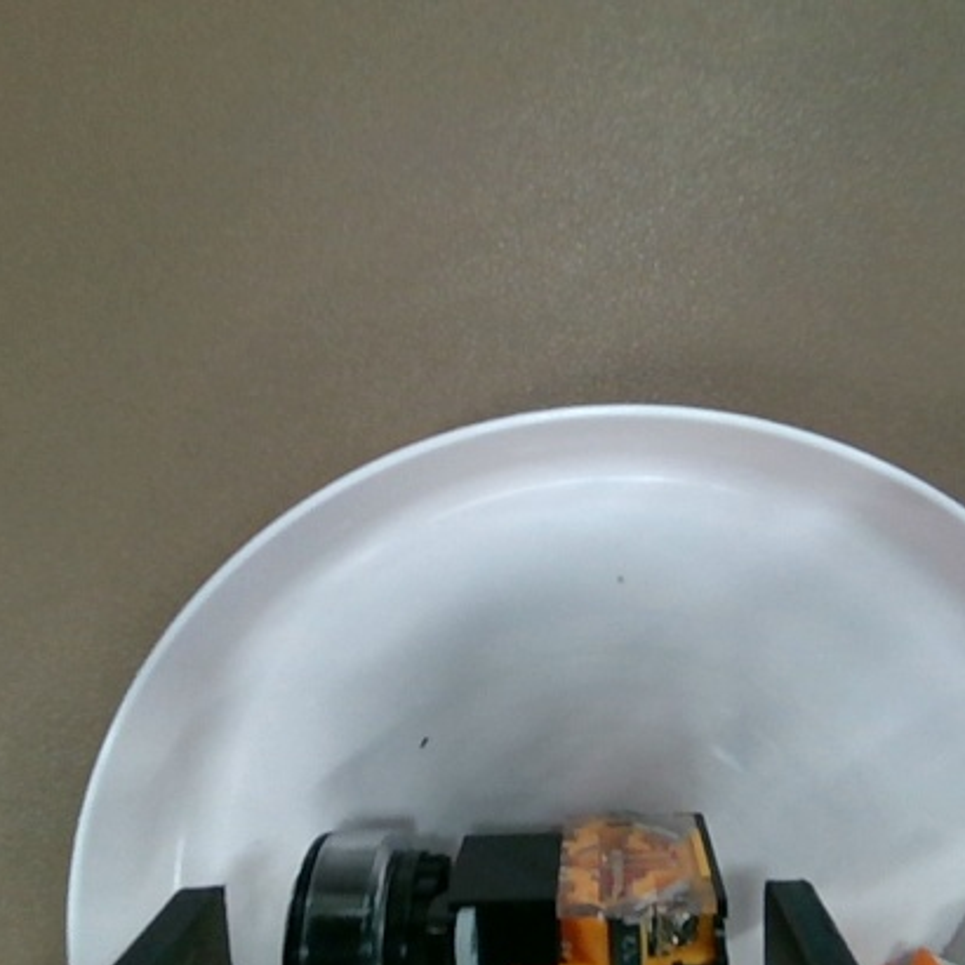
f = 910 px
Q1. How long is a straight line from the fingertips to the plate @ (542, 617)?
A1. approx 5.2 centimetres

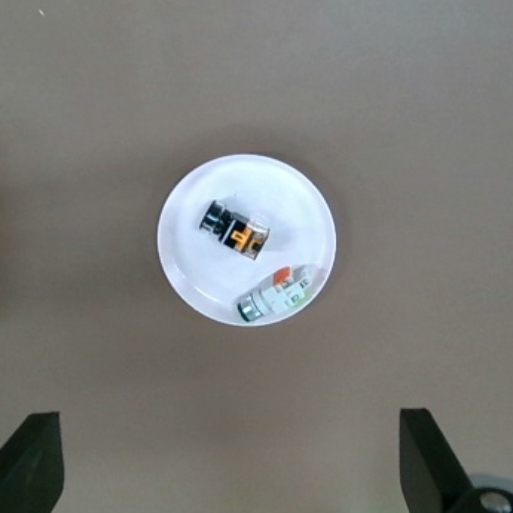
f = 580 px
Q2. How long is a straight line from the fingertips to the plate @ (259, 188)?
A2. approx 44.0 centimetres

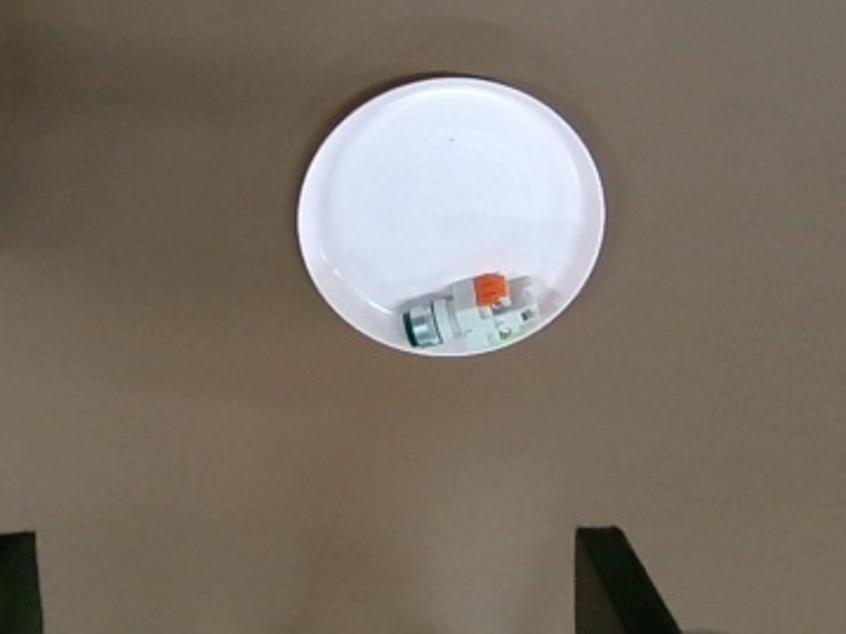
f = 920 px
Q3. How long is a straight line from the fingertips to the plate @ (453, 180)?
A3. approx 40.6 centimetres

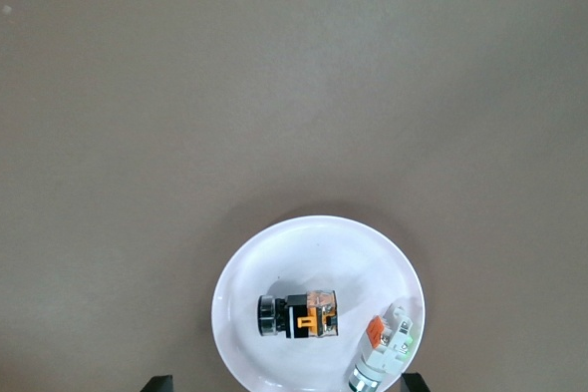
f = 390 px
Q4. How long is a straight line from the fingertips to the plate @ (300, 254)?
A4. approx 17.9 centimetres

